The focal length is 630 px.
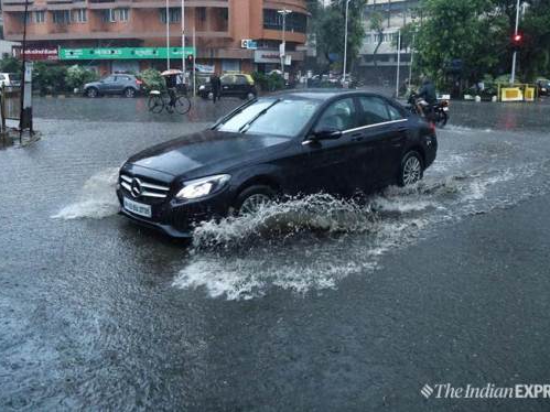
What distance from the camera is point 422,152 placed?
8958 mm

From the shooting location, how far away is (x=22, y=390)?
362 centimetres

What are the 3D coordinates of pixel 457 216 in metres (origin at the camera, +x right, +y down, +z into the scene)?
(2.23, 0.13, 7.83)

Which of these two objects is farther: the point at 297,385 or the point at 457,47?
the point at 457,47

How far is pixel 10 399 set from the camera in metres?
3.53

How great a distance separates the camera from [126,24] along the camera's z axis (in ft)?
190

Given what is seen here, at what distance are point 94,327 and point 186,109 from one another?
22.0 metres

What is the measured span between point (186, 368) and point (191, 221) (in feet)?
7.78

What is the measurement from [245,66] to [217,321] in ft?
185

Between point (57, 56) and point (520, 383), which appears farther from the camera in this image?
point (57, 56)

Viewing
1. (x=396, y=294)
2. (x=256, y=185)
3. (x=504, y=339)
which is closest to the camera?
(x=504, y=339)

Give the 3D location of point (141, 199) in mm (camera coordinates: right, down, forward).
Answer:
(-1356, -62, 6411)

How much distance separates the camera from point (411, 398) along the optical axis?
357 centimetres

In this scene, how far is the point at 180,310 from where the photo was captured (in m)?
4.81

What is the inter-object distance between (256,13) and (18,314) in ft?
189

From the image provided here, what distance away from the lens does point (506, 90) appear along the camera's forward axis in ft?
126

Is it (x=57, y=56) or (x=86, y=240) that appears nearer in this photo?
(x=86, y=240)

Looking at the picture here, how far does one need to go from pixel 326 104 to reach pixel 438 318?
11.3 ft

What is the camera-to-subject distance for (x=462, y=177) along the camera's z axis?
10572mm

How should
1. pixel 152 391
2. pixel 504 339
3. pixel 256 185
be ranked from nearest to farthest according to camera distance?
pixel 152 391, pixel 504 339, pixel 256 185

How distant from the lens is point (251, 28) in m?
59.0

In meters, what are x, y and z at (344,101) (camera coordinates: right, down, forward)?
(0.84, -1.26, 7.69)

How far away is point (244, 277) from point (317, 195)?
6.23 feet
